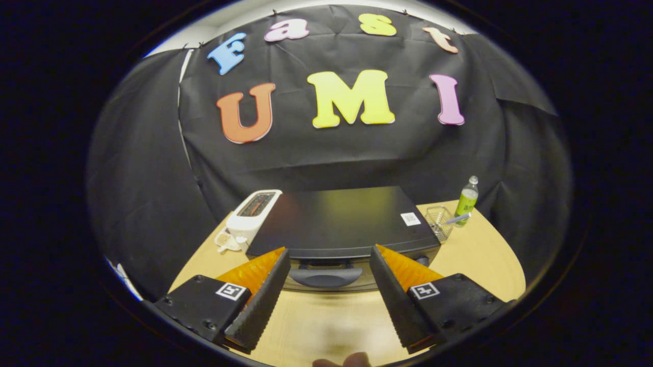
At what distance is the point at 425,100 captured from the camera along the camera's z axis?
1.836 feet

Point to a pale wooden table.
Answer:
(474, 255)

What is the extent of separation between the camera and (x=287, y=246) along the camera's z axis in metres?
0.251

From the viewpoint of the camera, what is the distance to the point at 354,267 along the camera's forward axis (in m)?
0.227

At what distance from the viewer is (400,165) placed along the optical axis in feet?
2.345

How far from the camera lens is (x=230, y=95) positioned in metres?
0.592

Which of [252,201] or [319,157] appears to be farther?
[319,157]

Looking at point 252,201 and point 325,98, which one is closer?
point 252,201

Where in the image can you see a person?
[358,361]

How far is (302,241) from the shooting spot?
26.4 cm

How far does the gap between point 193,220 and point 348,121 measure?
40.92 inches

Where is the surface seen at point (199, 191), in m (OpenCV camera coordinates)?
(-0.783, 0.038, 0.739)

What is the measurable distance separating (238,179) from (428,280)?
0.882 meters

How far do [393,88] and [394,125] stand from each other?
20.6 cm

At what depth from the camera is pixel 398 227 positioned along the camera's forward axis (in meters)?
0.271

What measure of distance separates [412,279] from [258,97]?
0.861 metres

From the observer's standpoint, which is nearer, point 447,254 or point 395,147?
point 447,254

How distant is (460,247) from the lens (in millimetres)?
358

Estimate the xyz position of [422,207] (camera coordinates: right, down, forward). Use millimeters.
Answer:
(365, 101, 584)
